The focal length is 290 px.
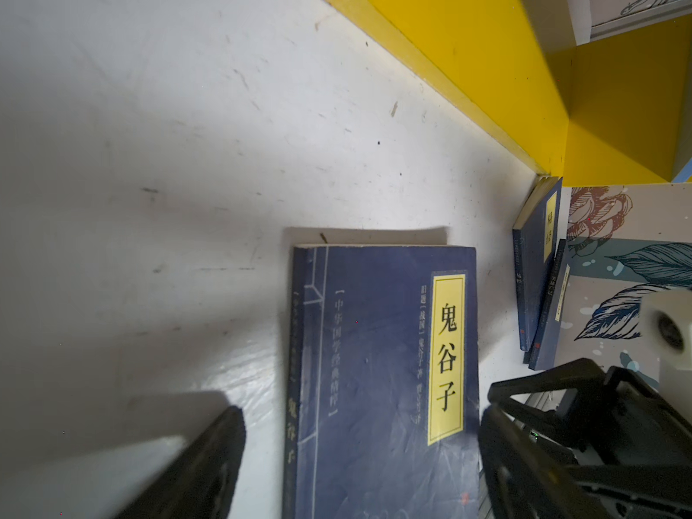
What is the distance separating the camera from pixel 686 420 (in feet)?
0.548

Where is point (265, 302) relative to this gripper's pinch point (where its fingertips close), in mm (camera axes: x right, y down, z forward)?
(-32, -35, 9)

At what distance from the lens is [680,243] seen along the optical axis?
540 millimetres

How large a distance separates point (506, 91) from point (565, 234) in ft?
1.769

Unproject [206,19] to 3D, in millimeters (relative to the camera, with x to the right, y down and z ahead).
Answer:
(-37, -60, 78)

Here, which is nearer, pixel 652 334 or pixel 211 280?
pixel 211 280

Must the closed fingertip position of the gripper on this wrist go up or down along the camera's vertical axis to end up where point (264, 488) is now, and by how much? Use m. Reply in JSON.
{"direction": "down", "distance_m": 0.032}

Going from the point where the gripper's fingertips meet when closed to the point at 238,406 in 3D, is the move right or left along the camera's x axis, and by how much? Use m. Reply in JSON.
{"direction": "left", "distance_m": 0.039}

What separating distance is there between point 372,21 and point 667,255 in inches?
30.65

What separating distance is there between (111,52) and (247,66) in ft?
0.107

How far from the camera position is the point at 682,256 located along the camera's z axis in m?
0.539

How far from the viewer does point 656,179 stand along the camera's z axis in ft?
1.225

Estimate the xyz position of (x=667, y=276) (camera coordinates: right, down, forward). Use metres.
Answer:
(0.646, 0.031, 0.554)

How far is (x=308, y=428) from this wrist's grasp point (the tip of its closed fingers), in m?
0.028

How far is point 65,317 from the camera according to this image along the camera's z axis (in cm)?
6.8

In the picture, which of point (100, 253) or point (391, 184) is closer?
point (100, 253)

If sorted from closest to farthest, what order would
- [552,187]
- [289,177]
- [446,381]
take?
[289,177], [446,381], [552,187]

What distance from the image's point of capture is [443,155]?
0.179 meters

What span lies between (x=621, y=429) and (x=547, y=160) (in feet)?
0.943

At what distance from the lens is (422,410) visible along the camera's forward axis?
155 millimetres

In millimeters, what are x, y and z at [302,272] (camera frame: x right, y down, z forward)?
(-15, 4, 105)

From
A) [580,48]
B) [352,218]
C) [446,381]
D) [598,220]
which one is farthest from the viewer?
[598,220]

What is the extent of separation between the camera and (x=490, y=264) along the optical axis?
26.5cm

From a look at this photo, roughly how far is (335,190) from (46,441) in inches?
4.02

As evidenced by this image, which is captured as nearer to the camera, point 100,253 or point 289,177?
point 100,253

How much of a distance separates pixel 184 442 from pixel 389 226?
112 mm

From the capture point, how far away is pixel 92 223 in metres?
0.069
